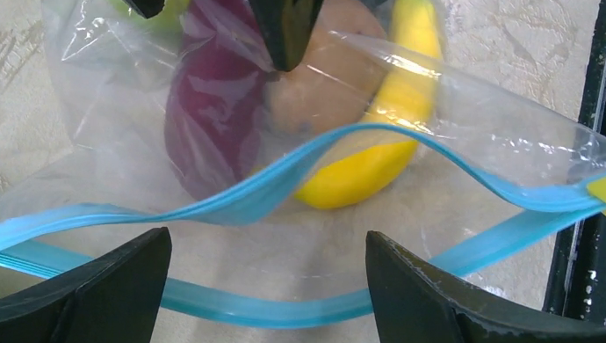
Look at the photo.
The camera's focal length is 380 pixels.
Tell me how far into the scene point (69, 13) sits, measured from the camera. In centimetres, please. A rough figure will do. 27 cm
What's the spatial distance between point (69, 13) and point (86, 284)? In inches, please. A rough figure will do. 10 in
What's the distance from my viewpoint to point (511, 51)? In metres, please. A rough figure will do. 0.25 m
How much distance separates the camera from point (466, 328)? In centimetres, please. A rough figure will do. 7 cm
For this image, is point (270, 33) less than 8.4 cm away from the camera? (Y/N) N
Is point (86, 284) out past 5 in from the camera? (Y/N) N
